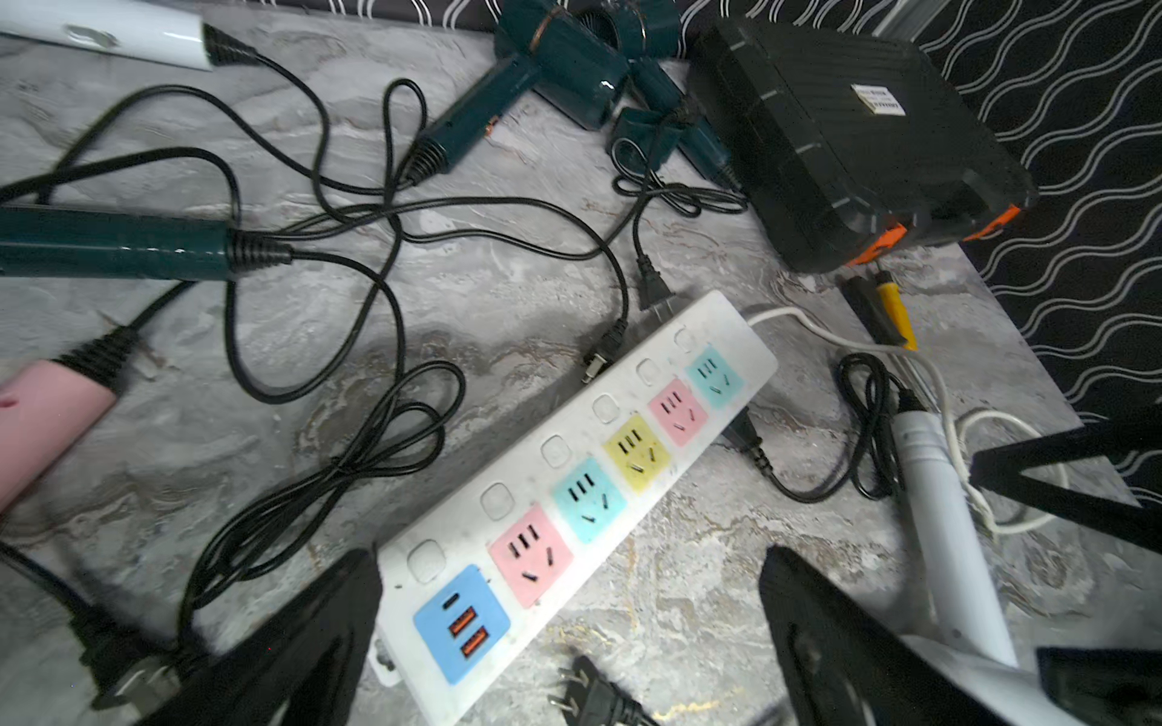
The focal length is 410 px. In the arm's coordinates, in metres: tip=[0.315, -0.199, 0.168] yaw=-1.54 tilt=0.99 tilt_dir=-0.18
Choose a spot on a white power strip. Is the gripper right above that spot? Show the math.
White power strip: pixel (482, 570)
Where the gripper would land: (496, 575)
Gap right in the picture ≈ -0.007 m
Gap up in the picture ≈ 0.002 m
Picture right, in the arm's axes = (cos(yaw), sin(yaw)) = (cos(-1.54), sin(-1.54)) = (0.031, -1.000)
Picture up, in the arm's axes = (-sin(yaw), cos(yaw)) = (1.000, 0.031)
Move = gap right * picture right + gap up * picture up = -0.007 * (0.031, -1.000) + 0.002 * (1.000, 0.031) = (0.002, 0.007) m
New position = tip + move = (0.315, -0.199) + (0.002, 0.007) = (0.317, -0.192) m
Length of the move = sqrt(0.002^2 + 0.007^2) = 0.007 m
Lined up (within 0.02 m)? 0.007 < 0.02, so yes
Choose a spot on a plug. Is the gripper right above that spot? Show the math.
Plug: pixel (603, 354)
Where the gripper would land: (496, 575)
Gap right in the picture ≈ 0.062 m
Gap up in the picture ≈ 0.125 m
Picture right, in the arm's axes = (cos(yaw), sin(yaw)) = (cos(-1.54), sin(-1.54)) = (0.031, -1.000)
Picture up, in the arm's axes = (-sin(yaw), cos(yaw)) = (1.000, 0.031)
Move = gap right * picture right + gap up * picture up = 0.062 * (0.031, -1.000) + 0.125 * (1.000, 0.031) = (0.127, -0.058) m
New position = tip + move = (0.315, -0.199) + (0.127, -0.058) = (0.442, -0.257) m
Length of the move = sqrt(0.127^2 + (-0.058)^2) = 0.140 m
Lined up (within 0.02 m)? 0.140 >= 0.02, so no
